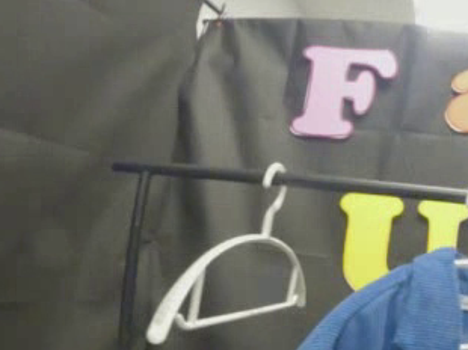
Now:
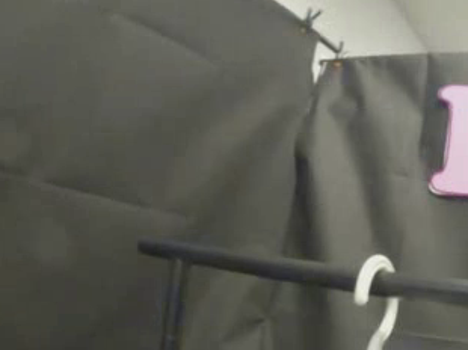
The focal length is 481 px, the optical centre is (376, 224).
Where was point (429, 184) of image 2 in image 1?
[290, 127]
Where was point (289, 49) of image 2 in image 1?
[179, 10]
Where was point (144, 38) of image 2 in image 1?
[64, 0]
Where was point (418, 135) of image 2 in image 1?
[284, 86]
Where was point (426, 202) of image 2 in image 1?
[287, 142]
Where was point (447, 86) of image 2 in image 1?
[311, 46]
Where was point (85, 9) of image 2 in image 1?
out of view
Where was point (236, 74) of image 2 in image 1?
[133, 31]
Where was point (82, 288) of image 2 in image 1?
[16, 213]
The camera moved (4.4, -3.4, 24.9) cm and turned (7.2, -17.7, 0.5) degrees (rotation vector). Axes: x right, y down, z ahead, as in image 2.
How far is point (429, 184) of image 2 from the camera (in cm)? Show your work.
Same point in image 1: (290, 127)
Lens distortion: too large to triangulate
Depth ≈ 111.8 cm
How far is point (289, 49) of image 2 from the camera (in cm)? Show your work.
Same point in image 1: (179, 10)
Lens distortion: too large to triangulate
Depth ≈ 124.6 cm
